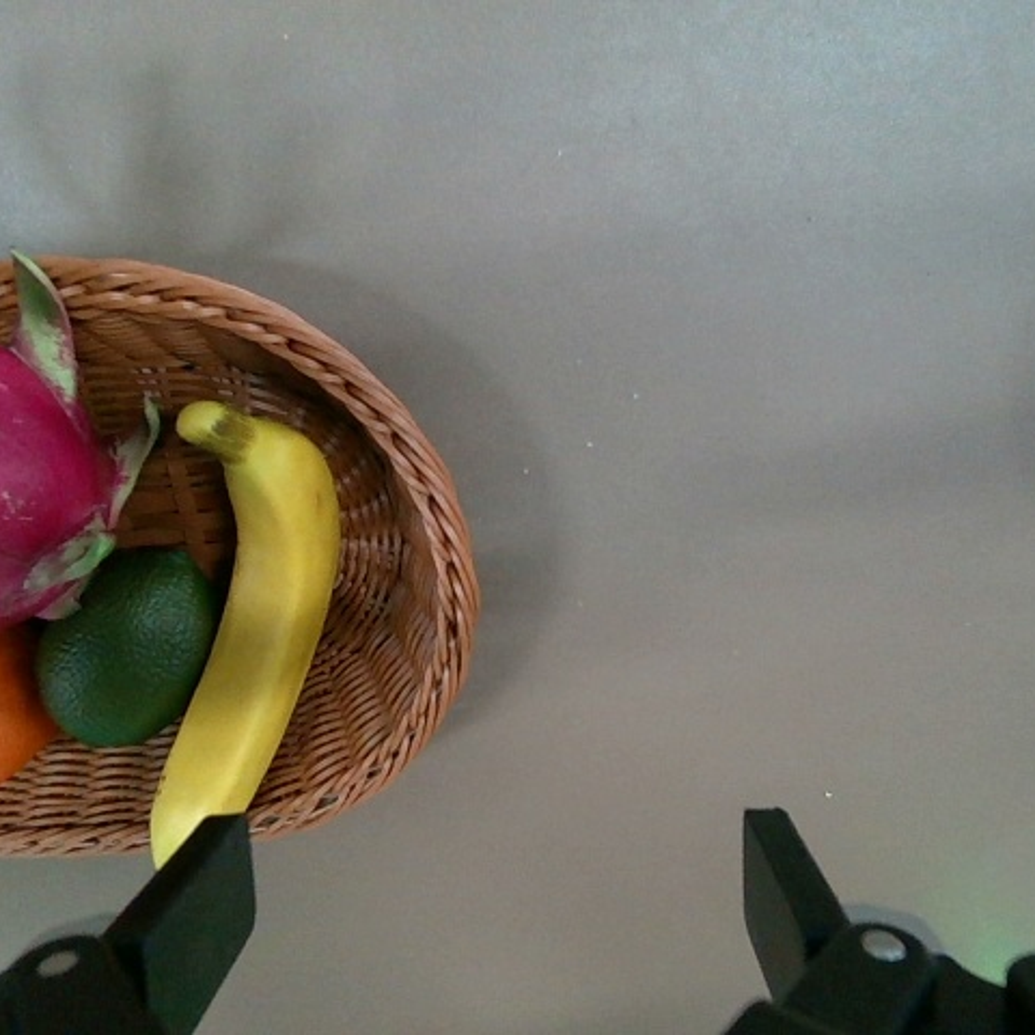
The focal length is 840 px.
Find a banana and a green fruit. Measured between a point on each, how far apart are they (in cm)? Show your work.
Banana: at (281, 486), depth ~ 30.9 cm
Green fruit: at (119, 667), depth ~ 32.3 cm
Offset in the image plane ~ 9.8 cm
Depth offset = 32.3 - 30.9 = 1.4 cm
Straight-line distance = sqrt(offset in the image plane**2 + depth offset**2) = sqrt(9.8**2 + 1.4**2) = 9.9 cm
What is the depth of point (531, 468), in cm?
37.8
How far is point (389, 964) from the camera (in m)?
0.472
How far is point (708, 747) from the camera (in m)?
0.434
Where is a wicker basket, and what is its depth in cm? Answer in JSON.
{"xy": [175, 335], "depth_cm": 31.2}
